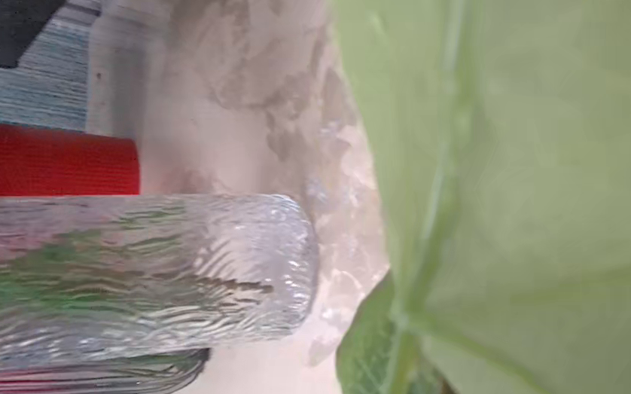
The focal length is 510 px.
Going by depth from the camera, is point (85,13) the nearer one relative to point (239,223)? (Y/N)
N
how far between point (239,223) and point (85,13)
About 0.63 m
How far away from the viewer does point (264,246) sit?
About 0.30 m
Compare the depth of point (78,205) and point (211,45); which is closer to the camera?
Point (78,205)
